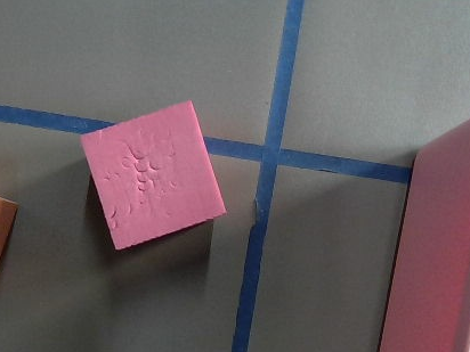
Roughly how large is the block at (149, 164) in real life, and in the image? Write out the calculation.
Real span ≈ 6.0 cm
Endpoints: (135, 119), (171, 231)
Apparent span = √((171 − 135)² + (231 − 119)²) = 118 px
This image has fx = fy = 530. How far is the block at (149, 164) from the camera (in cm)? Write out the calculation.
Distance from the camera = focal length × real span ÷ apparent span = 530 × 6.0 ÷ 118 = 26.9 cm
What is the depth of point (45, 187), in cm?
32.6
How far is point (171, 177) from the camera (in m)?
0.27
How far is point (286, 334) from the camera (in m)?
0.33
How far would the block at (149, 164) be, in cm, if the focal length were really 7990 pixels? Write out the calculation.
Distance from the camera = focal length × real span ÷ apparent span = 7990 × 6.0 ÷ 118 = 406.3 cm
